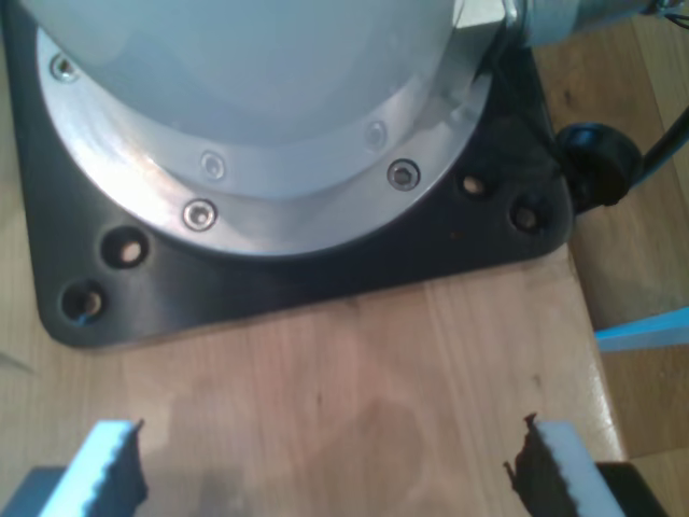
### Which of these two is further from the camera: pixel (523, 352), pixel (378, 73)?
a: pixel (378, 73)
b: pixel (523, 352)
b

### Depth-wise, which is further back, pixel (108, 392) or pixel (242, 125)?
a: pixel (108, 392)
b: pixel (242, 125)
a

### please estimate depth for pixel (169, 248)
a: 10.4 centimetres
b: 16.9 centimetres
b

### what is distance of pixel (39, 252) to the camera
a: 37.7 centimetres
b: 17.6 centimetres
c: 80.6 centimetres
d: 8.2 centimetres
b

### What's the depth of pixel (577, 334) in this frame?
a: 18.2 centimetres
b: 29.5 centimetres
a

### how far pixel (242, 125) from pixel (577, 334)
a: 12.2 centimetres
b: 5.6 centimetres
a

